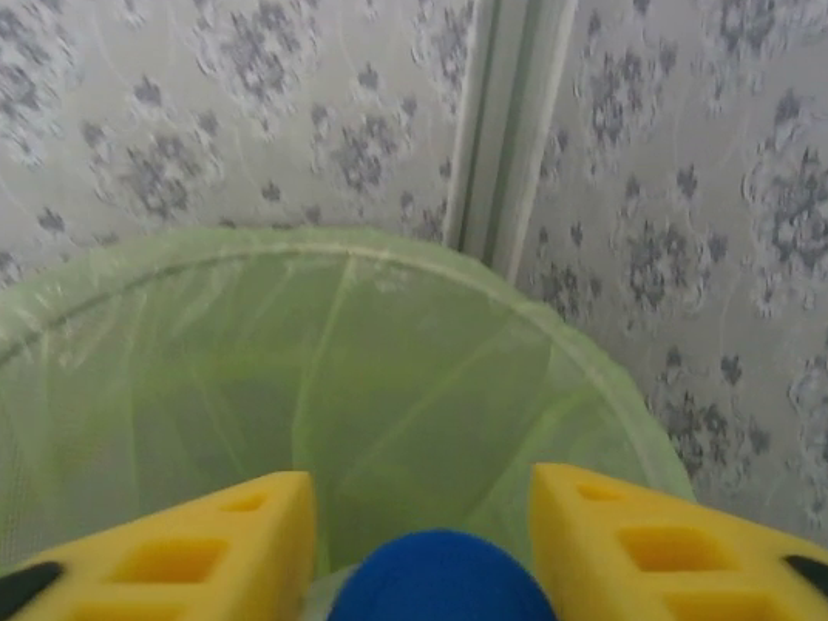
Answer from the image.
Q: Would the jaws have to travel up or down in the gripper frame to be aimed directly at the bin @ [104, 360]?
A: down
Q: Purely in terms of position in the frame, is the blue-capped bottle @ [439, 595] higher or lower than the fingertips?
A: lower
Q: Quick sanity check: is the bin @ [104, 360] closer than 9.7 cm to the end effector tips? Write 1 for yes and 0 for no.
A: 0
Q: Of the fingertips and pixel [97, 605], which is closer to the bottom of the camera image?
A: pixel [97, 605]
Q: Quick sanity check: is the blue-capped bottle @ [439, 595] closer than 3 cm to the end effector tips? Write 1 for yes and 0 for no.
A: 1
